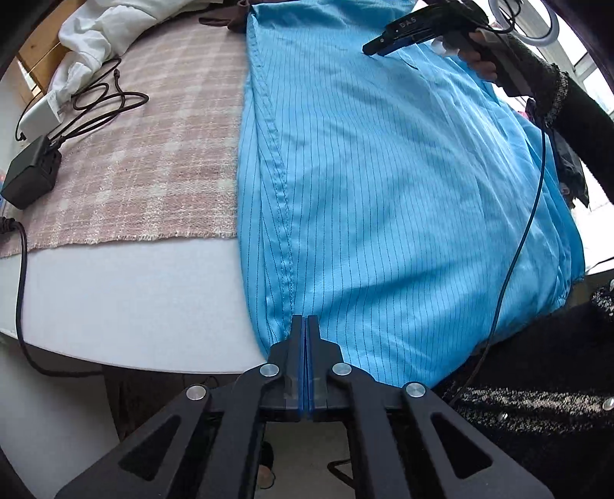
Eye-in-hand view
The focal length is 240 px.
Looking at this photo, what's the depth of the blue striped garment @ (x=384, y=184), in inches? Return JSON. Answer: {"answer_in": 6.0}
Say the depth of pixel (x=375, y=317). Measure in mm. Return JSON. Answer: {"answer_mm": 132}
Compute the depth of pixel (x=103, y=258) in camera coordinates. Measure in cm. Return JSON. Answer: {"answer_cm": 11.1}
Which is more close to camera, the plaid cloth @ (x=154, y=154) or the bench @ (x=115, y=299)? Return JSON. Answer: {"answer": "bench"}
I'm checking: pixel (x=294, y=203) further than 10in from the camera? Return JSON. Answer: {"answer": false}
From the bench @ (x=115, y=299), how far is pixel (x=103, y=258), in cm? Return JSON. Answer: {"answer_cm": 2.9}
